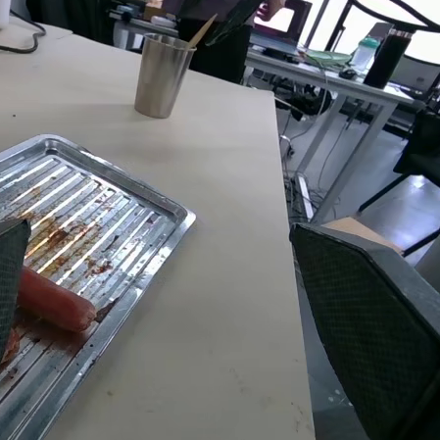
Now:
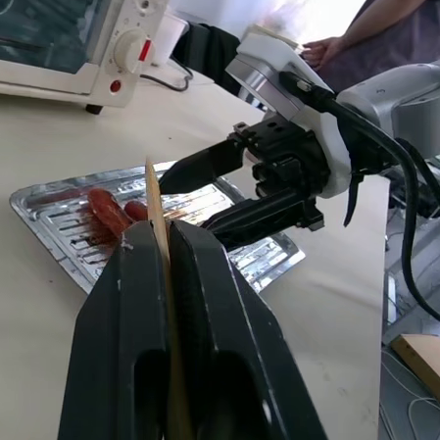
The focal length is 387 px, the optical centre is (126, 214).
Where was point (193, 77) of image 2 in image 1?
[46, 33]
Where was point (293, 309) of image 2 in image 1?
[192, 298]
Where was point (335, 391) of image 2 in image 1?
[261, 395]
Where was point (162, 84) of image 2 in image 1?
[5, 50]
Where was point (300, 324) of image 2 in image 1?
[203, 317]
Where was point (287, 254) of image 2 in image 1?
[175, 222]
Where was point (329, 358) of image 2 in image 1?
[246, 348]
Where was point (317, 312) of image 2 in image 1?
[222, 288]
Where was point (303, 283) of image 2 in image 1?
[200, 254]
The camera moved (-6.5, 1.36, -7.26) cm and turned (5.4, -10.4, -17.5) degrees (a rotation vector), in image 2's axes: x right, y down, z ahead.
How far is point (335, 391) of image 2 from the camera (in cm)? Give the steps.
Same point in image 1: (261, 395)
Lens distortion: too large to triangulate
Depth ≈ 23.2 cm
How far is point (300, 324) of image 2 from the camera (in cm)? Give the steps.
Same point in image 1: (203, 317)
Lens distortion: small
Without the rotation = (203, 317) rotated by (-5.4, 10.4, 17.5) degrees = (238, 394)
Parallax in y = 394 − 324 = 70 px
Pixels from centre = 394 − 214 = 180 px
Depth = (focal length × move down − pixels from centre × move ahead) ÷ parallax = (387 × 1.36 − 180 × (-7.26)) ÷ 70 = (526.32 − (-1306.8)) ÷ 70 = 1833.12 ÷ 70 = 26.2 cm
